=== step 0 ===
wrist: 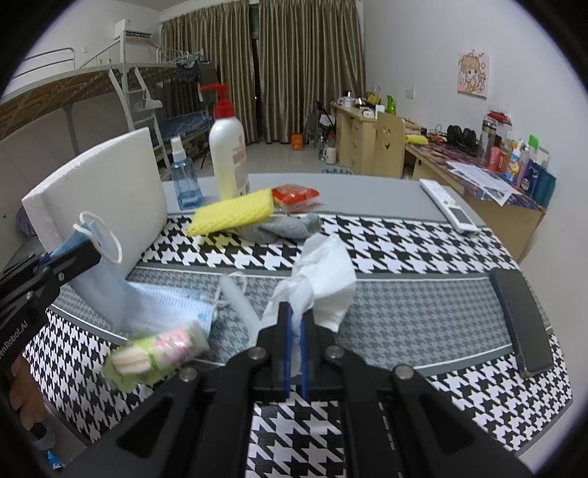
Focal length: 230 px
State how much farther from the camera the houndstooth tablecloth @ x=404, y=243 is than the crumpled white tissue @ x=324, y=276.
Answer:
approx. 164 millimeters
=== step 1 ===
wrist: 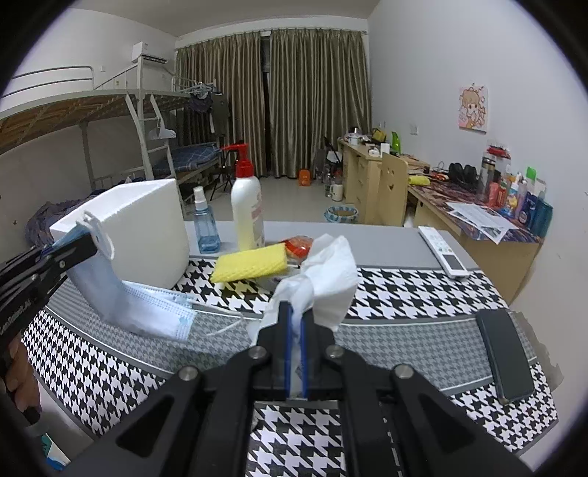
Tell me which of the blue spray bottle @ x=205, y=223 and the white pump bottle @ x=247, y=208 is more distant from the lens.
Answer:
the blue spray bottle
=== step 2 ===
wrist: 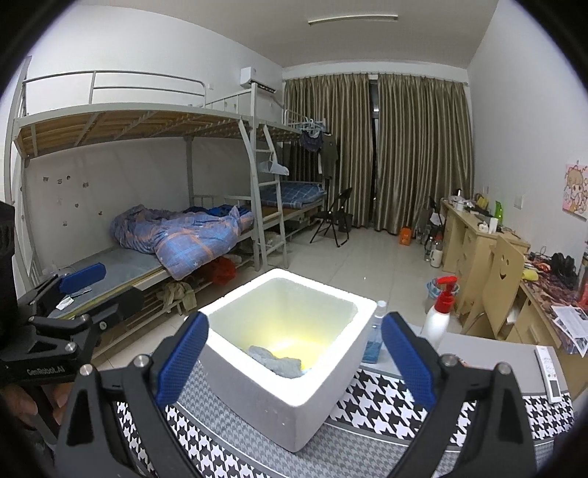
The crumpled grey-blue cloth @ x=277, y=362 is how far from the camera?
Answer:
approx. 280 millimeters
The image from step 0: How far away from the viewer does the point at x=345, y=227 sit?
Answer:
approx. 311 millimeters
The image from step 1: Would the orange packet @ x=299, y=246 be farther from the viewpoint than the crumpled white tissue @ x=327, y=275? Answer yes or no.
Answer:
yes
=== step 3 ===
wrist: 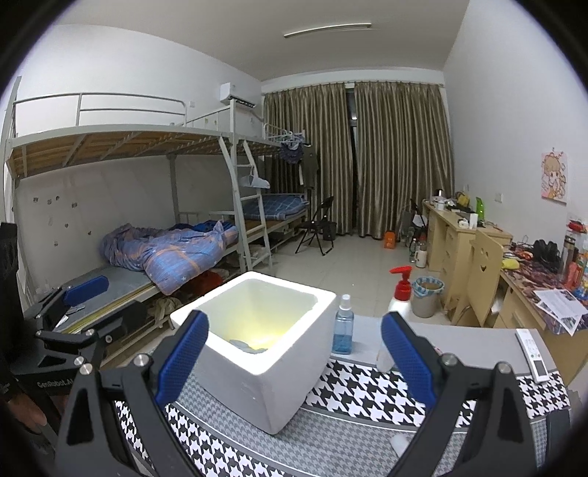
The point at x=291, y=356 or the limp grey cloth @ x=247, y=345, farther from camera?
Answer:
the limp grey cloth @ x=247, y=345
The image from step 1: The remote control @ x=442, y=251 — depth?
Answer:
approx. 385 millimeters
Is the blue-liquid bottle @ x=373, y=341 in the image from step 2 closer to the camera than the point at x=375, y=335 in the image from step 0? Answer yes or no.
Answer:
no
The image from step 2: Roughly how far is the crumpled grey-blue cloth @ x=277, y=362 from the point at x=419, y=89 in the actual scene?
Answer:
approx. 3993 millimeters
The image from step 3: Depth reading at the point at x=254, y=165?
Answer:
approx. 2062 millimeters
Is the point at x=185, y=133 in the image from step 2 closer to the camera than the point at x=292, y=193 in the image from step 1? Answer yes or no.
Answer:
yes
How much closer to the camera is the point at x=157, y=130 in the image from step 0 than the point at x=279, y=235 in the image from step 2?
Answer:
819 millimeters
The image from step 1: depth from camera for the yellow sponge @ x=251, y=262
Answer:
approx. 319 millimeters
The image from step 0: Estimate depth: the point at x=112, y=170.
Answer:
approx. 180 millimeters
